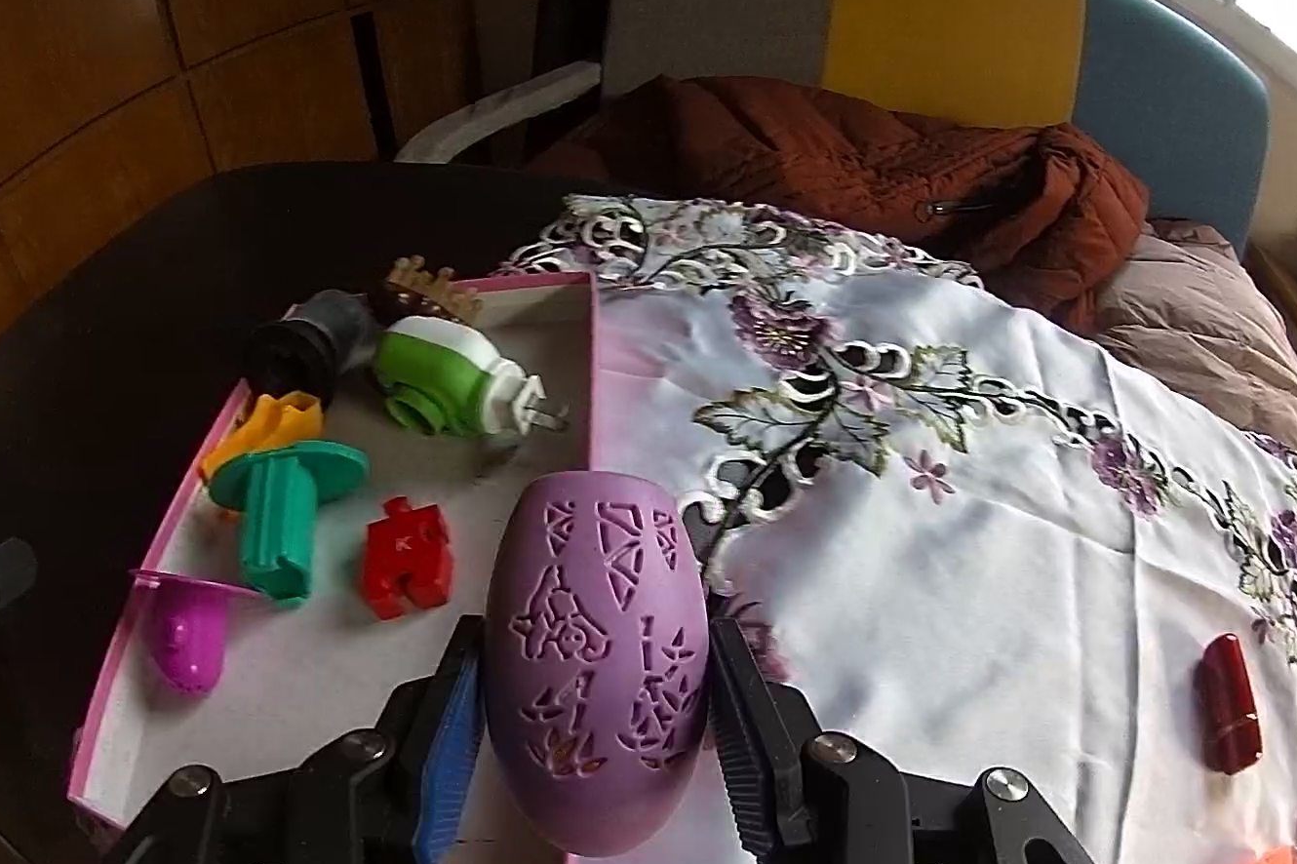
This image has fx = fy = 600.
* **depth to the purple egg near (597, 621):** 4 inches.
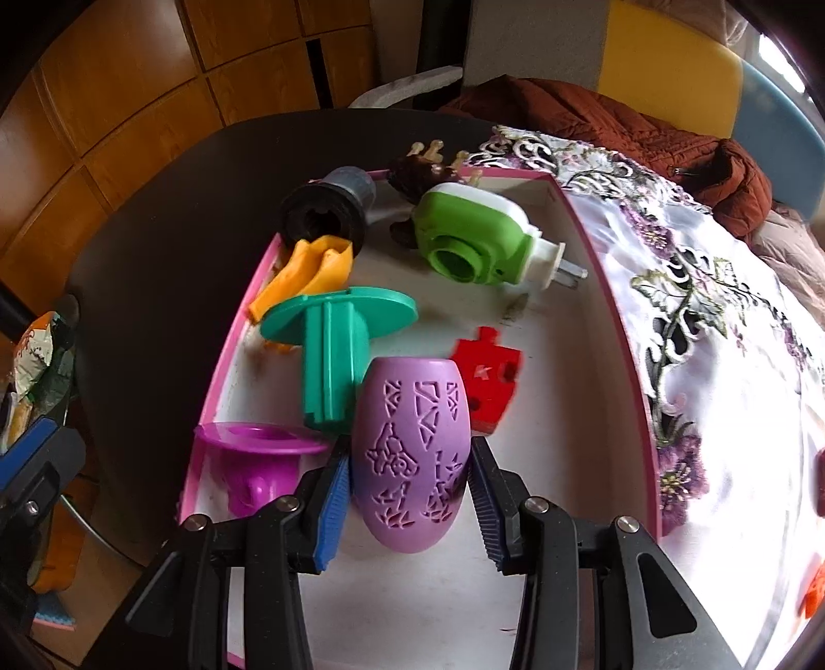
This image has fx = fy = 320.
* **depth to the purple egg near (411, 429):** 4 inches.
